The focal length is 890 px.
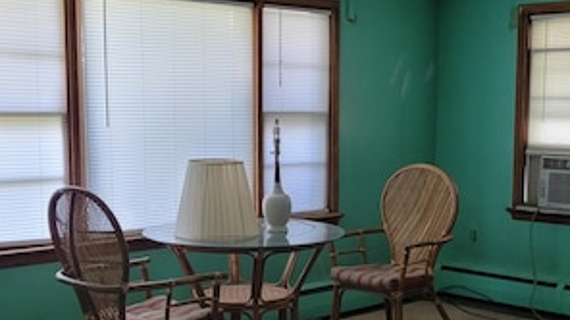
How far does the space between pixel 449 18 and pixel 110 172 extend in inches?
118

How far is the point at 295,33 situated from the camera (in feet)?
18.8

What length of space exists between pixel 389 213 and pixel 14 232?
240 centimetres

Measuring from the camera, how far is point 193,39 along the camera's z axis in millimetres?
5171

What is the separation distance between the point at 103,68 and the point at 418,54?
263 centimetres

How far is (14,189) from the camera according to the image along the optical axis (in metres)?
4.50

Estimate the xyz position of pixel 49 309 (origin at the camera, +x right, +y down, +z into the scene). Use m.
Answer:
(-1.22, 0.77, 4.61)

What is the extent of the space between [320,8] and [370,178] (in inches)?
48.9

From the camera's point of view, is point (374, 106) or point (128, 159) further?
point (374, 106)

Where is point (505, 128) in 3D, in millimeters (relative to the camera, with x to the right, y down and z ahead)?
(1563, -224, 6289)

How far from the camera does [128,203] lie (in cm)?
495

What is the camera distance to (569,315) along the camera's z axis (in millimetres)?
5921

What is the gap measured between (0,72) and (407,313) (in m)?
3.16

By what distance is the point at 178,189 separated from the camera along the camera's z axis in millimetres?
5177

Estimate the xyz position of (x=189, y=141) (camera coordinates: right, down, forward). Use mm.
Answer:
(-550, -103, 5194)

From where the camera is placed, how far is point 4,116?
4.43m

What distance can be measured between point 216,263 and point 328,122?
1.31m

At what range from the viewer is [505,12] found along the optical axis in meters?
6.25

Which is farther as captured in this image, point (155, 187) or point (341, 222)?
point (341, 222)

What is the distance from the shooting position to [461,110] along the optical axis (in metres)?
6.57

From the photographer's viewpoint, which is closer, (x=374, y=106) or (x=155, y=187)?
(x=155, y=187)
